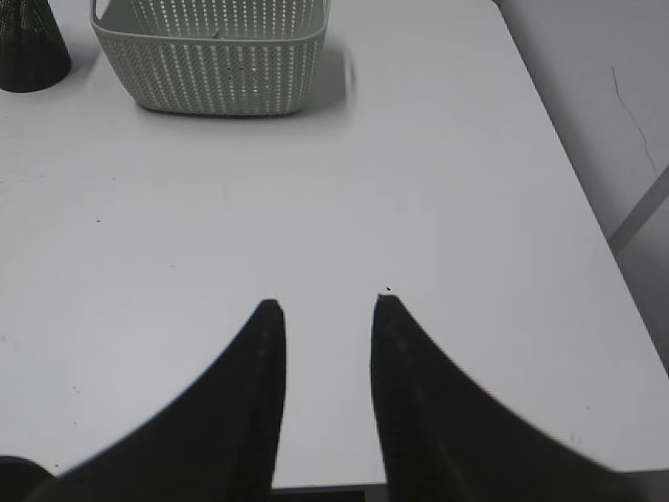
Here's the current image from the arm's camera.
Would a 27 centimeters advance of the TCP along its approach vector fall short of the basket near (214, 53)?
yes
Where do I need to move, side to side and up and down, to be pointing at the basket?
9.0 centimeters left; 3.1 centimeters up
